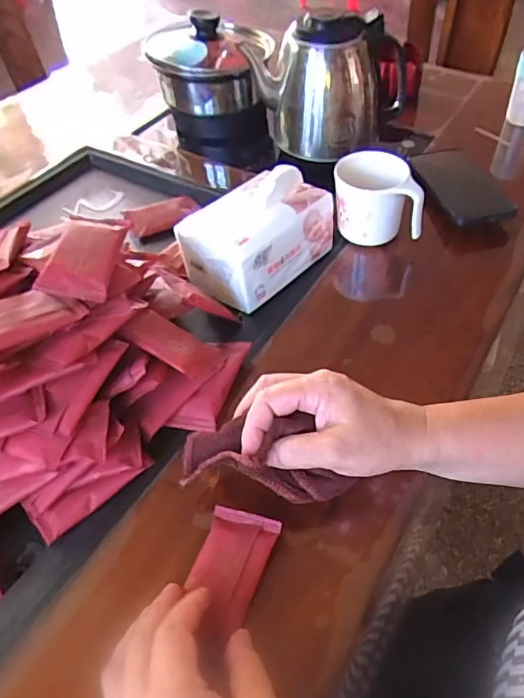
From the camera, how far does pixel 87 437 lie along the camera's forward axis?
1.271 ft

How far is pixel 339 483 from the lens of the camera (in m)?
0.339

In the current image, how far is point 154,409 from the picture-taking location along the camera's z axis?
0.424 metres

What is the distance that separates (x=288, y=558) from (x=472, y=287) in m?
0.335

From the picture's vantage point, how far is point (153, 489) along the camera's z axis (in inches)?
15.23

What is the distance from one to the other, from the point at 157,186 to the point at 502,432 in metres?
0.536

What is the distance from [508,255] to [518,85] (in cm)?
32.3

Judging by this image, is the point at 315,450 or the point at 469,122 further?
the point at 469,122

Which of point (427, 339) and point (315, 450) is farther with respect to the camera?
point (427, 339)

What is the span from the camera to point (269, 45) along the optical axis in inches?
28.86

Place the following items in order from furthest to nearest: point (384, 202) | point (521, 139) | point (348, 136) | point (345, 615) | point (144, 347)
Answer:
point (521, 139) → point (348, 136) → point (384, 202) → point (144, 347) → point (345, 615)

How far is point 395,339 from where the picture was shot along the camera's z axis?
0.466 metres

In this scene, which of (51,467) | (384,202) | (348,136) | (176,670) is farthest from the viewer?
(348,136)

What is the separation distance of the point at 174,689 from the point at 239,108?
2.251 feet

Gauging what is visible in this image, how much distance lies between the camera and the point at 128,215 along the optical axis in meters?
0.643

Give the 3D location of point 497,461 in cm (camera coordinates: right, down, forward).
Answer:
(16.9, 8.1, 33.8)

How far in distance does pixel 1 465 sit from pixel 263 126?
575mm

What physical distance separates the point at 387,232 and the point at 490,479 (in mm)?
294

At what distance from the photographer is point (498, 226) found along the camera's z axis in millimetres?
561

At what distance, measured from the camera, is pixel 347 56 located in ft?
2.061

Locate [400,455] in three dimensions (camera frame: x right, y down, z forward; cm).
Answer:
(9.4, 7.2, 32.6)

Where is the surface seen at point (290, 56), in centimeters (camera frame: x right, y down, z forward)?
(4.1, -35.0, 66.6)

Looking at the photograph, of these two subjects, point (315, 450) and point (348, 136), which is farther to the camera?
point (348, 136)
